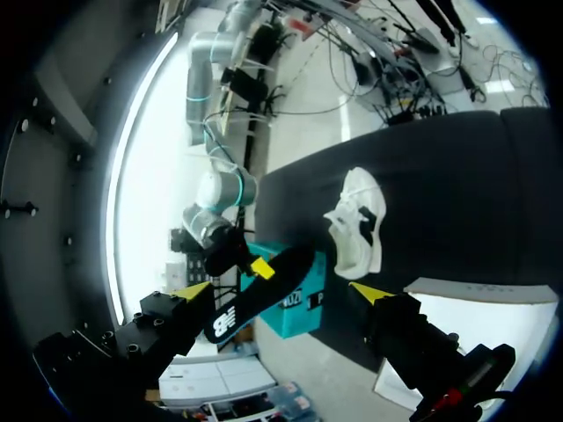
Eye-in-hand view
### By how much does the camera's distance to the spot at pixel (135, 162) exceed its distance to the teal box located at (303, 308)? (in mm) Tell me briefly.
About 1777 mm.

### Which of the shoe located at (356, 224) and the spot at pixel (260, 91) is at the greater distance from the camera? Tell me briefly.
The spot at pixel (260, 91), I'd say.

### Depth estimate for the spot at pixel (292, 60), please. (in mm) Tell me briefly.
Depth: 2412 mm.

### Range to the spot at pixel (171, 92)? (in mm) Tell me briefly.
It's 2513 mm away.

### Please report the distance between the lens and the spot at pixel (413, 93). (in mm) Tell me briefly.
The depth is 762 mm.

### Is the spot at pixel (334, 317) set back farther from the camera than the spot at pixel (429, 231)? Write 1 for yes and 0 for no.
1

### From the teal box located at (303, 308), how far is the spot at pixel (171, 92)? (in mm) Tell me briefly.
Estimated: 3959 mm.

